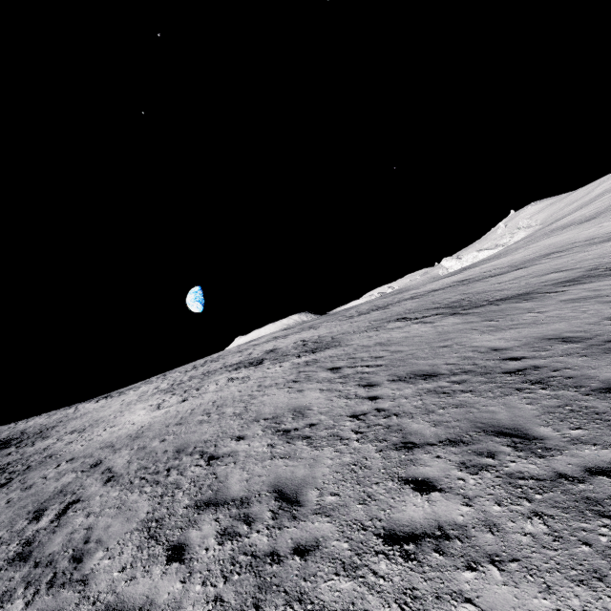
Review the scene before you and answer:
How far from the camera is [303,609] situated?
135 inches

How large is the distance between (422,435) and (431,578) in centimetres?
301

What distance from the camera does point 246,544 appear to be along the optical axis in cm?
469

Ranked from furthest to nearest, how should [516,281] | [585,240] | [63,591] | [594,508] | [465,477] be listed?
[585,240] → [516,281] → [63,591] → [465,477] → [594,508]

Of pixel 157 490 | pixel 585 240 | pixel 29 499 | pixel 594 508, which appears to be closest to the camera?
pixel 594 508

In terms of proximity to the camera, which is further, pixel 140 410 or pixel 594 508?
pixel 140 410

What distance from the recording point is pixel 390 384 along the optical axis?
9.60 meters

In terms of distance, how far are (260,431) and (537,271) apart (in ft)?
83.7

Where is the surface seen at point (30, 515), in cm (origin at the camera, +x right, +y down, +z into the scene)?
(-780, 594, 866)

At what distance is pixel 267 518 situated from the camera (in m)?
5.14

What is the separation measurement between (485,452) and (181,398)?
66.4ft

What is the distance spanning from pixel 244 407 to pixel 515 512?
396 inches

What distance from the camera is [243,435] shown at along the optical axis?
9227 millimetres

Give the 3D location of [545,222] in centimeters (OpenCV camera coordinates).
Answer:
(6066, -2086, 7719)

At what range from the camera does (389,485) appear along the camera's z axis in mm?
5027

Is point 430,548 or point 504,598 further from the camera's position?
point 430,548

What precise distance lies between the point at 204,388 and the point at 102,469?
11228 mm

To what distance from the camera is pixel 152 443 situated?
11.8 meters

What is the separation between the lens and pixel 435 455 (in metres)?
5.40

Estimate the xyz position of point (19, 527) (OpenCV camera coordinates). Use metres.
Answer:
(-7.48, 5.81, 8.00)

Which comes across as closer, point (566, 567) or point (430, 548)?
point (566, 567)

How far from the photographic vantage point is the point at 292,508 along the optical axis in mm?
5207

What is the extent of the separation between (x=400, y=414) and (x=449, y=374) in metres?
2.57
